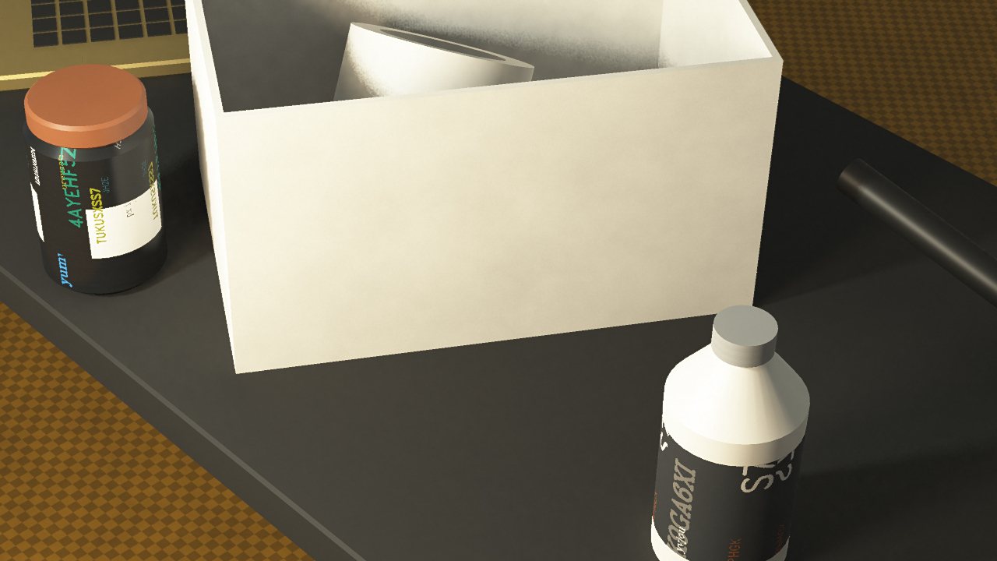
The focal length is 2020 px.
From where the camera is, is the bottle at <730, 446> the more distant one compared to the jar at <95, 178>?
No
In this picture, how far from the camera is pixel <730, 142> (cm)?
About 109.8 centimetres
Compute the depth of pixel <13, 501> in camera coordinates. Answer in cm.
About 195.1 centimetres
